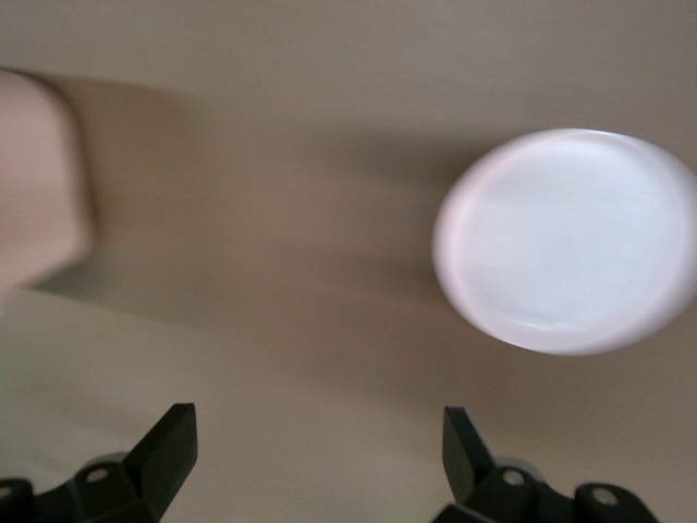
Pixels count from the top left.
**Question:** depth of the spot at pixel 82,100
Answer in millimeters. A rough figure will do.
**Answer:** Roughly 406 millimetres from the viewpoint.

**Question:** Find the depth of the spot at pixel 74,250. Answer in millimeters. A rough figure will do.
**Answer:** Roughly 444 millimetres.

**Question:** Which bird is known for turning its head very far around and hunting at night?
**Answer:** An owl

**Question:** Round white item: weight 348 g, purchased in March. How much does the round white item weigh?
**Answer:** 348 g

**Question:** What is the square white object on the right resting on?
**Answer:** It's round, not square; it's on a beige surface.

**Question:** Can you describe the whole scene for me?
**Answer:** A blurry view looks onto a beige surface with a round white object on the right and part of a pale pink object with a rounded corner on the left. Soft shadows fall between them, and two black gripper fingers reach in from the bottom.

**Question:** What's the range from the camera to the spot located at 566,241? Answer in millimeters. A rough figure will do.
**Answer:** Around 346 millimetres.

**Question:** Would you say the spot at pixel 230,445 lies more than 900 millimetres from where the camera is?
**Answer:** No

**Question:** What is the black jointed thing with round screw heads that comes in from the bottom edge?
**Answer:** It is the robot's gripper, with one finger on each side.

